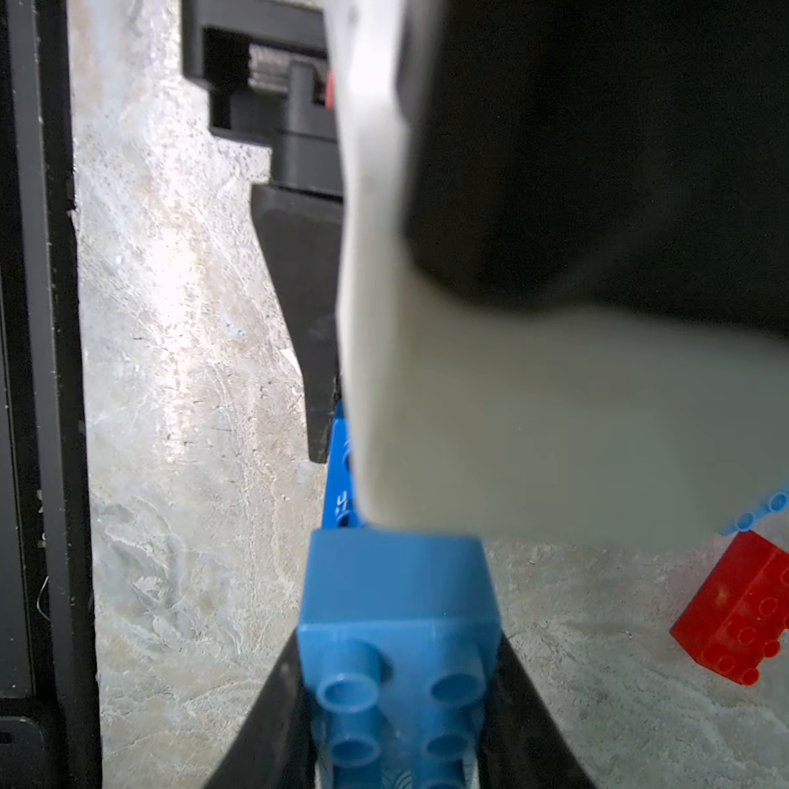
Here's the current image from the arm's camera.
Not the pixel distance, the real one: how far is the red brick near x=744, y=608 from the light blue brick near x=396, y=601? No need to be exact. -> 9 in
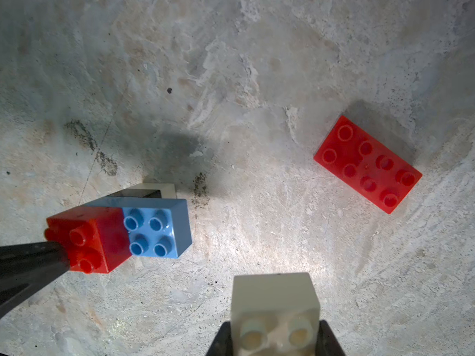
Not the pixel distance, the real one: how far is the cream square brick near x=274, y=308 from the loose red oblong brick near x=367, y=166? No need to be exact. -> 4 in
